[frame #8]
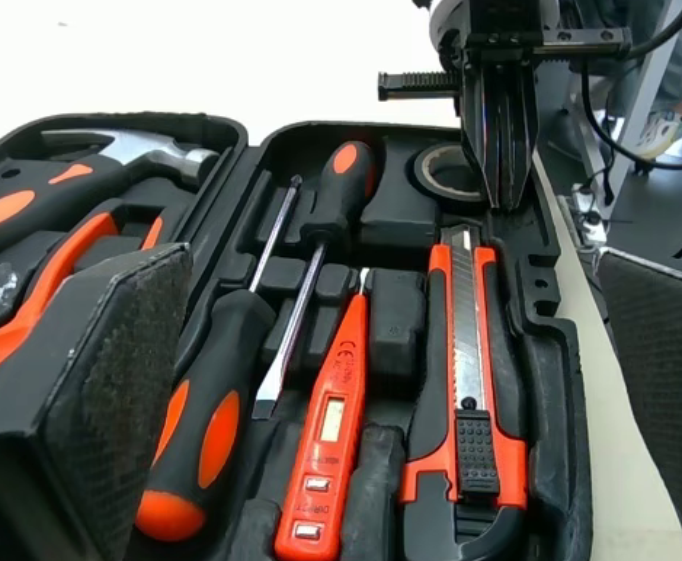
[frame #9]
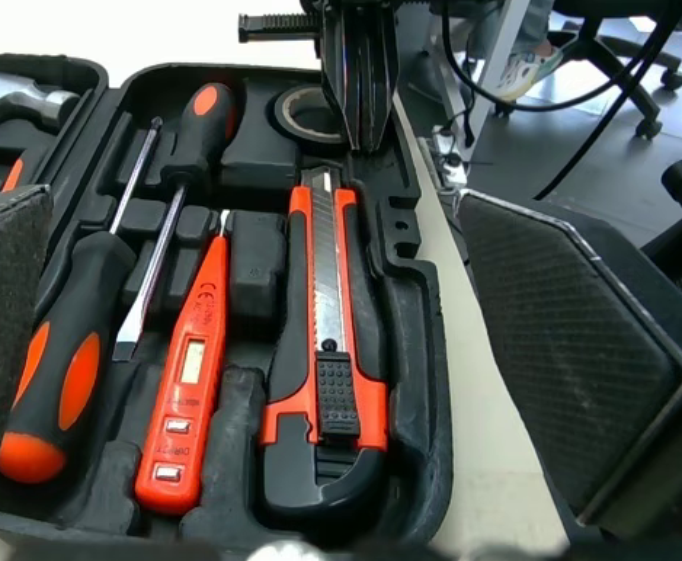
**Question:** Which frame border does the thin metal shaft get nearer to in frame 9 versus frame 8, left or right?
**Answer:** left

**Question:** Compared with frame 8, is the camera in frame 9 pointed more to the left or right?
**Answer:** right

